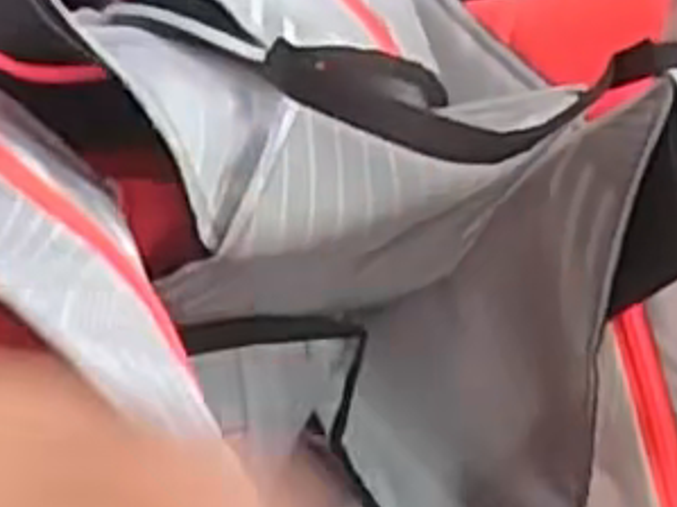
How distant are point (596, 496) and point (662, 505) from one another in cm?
3.0

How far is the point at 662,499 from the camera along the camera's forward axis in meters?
0.57

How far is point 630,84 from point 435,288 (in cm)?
11.8

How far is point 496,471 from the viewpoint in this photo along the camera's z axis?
0.54 metres

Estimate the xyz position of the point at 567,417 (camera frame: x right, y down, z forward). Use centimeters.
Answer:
(8.7, 6.2, 51.0)

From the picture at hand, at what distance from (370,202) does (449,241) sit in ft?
0.31

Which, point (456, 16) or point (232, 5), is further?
point (456, 16)

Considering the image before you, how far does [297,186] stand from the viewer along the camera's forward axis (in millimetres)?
404

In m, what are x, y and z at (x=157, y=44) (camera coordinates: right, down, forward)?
(-0.058, -0.068, 0.442)

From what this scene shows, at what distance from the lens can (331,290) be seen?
0.49 m

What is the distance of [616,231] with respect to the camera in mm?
450

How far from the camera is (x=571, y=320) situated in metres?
0.48

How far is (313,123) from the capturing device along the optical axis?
15.74 inches

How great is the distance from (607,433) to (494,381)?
2.72 inches

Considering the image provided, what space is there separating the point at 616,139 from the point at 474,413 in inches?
5.38

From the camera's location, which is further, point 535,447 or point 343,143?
point 535,447

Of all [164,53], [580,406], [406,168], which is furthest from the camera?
[580,406]

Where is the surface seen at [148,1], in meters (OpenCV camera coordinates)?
(-0.062, -0.082, 0.443)

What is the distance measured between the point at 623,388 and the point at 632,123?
0.14m

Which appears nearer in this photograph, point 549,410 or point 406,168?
point 406,168

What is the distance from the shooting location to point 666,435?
556mm

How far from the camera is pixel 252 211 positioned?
1.295ft

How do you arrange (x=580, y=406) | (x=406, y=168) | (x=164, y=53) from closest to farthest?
1. (x=406, y=168)
2. (x=164, y=53)
3. (x=580, y=406)
